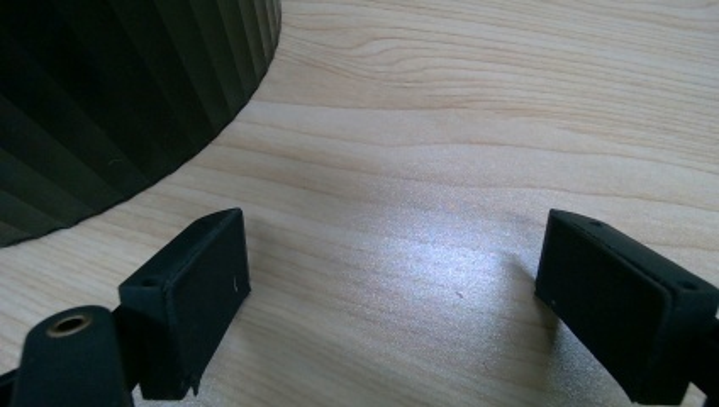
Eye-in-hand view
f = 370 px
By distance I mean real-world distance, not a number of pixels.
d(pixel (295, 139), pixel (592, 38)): 5.1 in.
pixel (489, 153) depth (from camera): 4.9 in.
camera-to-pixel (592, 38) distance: 5.9 in.
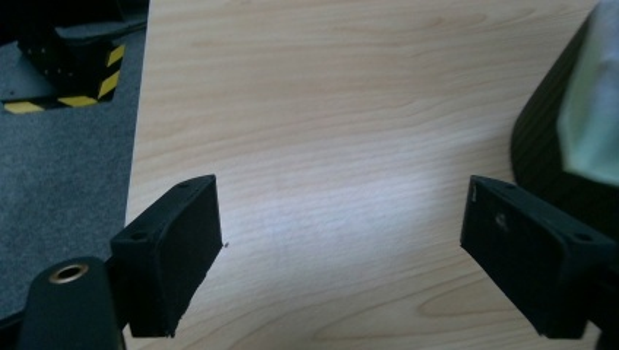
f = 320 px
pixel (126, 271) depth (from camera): 2.5 in.
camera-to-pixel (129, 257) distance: 2.4 in.
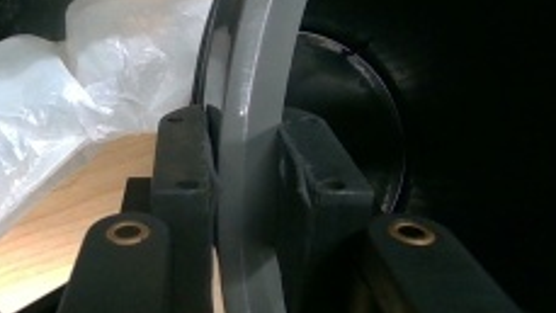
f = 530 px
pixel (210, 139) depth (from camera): 3.8 in.
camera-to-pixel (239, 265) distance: 3.8 in.
